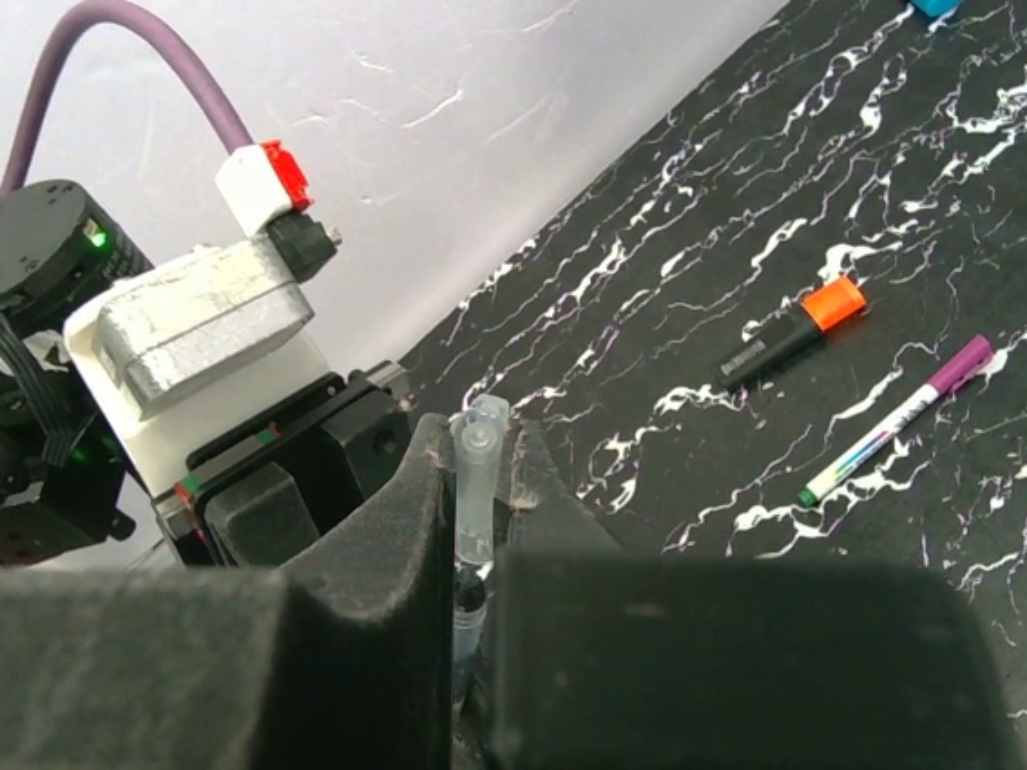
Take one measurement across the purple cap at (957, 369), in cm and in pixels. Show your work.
True size ≈ 4.0 cm
Endpoints: (936, 389), (989, 343)
Size in the image = √((989 − 936)² + (389 − 343)²) = 70 px
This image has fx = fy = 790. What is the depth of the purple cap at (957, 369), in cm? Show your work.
Distance = focal length × true size / size in the image = 790 × 4.0 / 70 = 45.1 cm
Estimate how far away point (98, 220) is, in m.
0.242
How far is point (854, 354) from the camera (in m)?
0.500
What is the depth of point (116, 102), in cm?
55.1
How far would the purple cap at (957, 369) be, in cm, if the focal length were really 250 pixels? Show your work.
Distance = focal length × true size / size in the image = 250 × 4.0 / 70 = 14.3 cm
